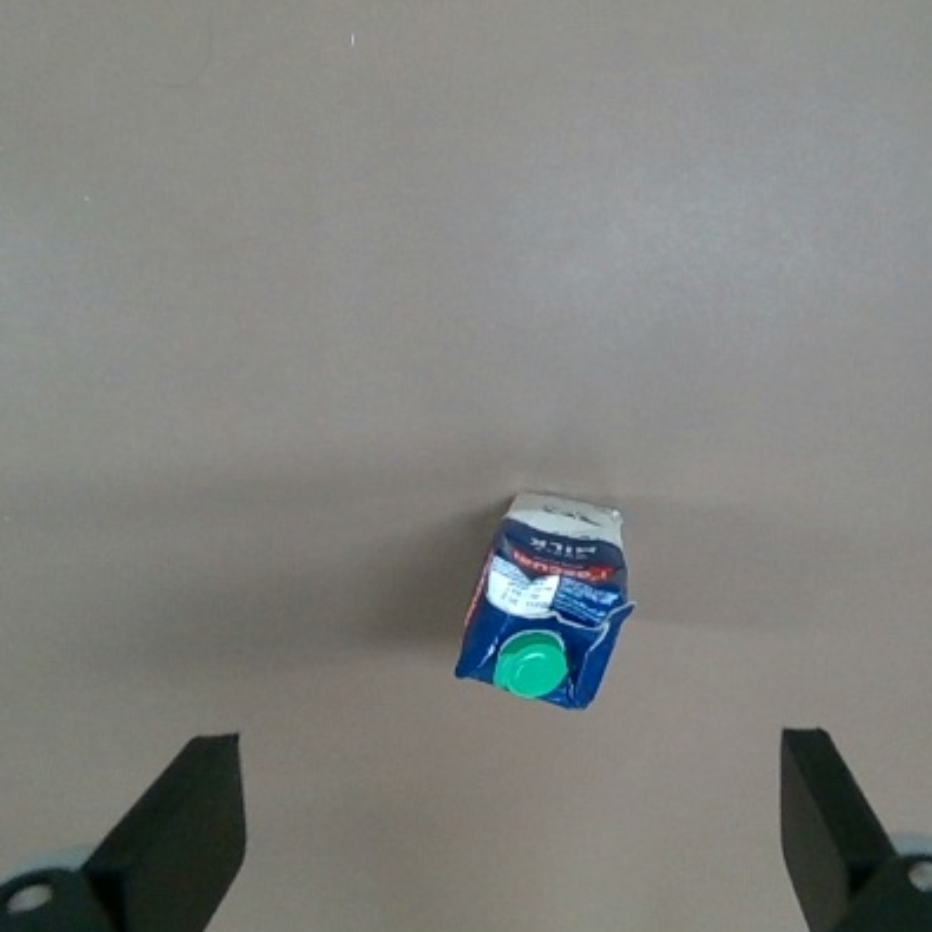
> how much further forward from the jaw tips to the dark blue milk carton @ (553, 605)
0.255 metres.
> what's the side-to-side gap from the fingers to the dark blue milk carton @ (553, 605)
Right by 0.004 metres.
